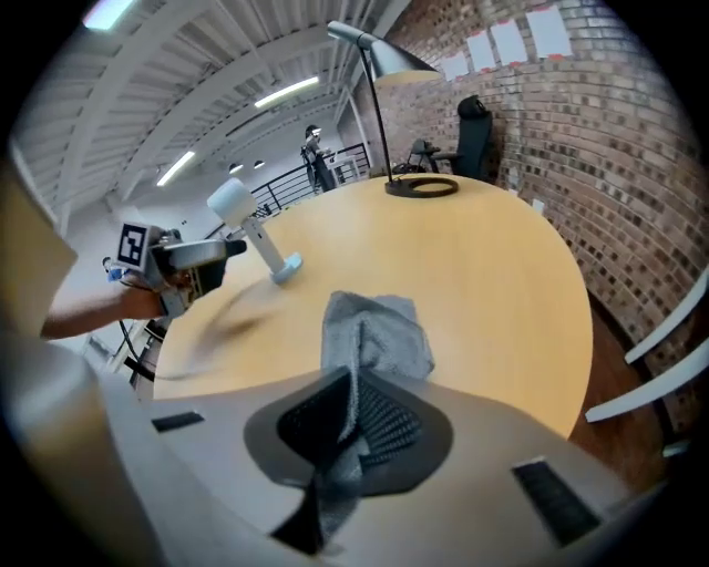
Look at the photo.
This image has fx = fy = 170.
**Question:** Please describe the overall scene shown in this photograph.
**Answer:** The photograph shows an indoor space with a brick wall on one side and a white, beamed ceiling with bright strip lights. A light wooden table with a rounded edge occupies the centre, with several objects upon it, while a hand-held device is visible on the left. A person stands near a railing in the background, and a dark chair is positioned near the brick wall.

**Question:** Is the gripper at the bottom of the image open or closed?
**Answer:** Closed on a grey cloth.

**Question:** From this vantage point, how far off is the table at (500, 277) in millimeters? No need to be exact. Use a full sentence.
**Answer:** The range from the camera to the table at (500, 277) is 146 millimetres.

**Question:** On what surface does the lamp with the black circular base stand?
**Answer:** The lamp stands on the light wooden table.

